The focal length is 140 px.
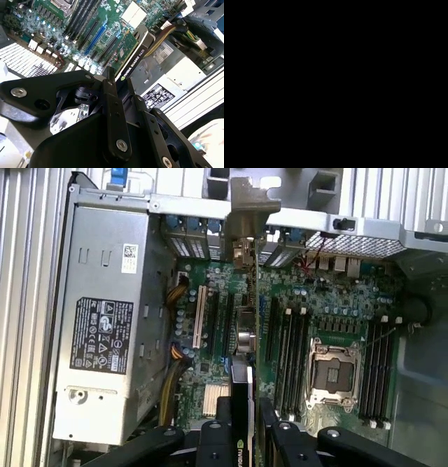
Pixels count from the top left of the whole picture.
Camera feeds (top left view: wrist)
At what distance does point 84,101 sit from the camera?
0.108 m

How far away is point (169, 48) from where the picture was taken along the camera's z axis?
0.920 feet

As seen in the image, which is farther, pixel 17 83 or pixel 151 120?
pixel 151 120

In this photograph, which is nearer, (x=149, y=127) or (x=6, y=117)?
(x=6, y=117)

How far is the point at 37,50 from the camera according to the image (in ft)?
1.136

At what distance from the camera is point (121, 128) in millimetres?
72

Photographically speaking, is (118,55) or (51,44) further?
(51,44)

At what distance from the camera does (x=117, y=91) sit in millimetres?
143

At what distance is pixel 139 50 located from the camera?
4.95 inches

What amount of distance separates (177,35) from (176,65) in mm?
137

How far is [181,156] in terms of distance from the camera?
8.5 centimetres

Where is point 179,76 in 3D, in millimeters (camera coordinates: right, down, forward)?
(123, -14, 248)

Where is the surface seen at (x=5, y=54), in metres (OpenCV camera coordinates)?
(-0.216, -0.060, 0.280)

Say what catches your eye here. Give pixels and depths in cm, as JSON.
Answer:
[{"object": "gpu", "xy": [134, 61], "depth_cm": 13.0}]

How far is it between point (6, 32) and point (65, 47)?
14.0cm

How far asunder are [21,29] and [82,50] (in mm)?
161

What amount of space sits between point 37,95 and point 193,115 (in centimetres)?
58.5

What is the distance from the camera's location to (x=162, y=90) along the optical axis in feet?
0.866
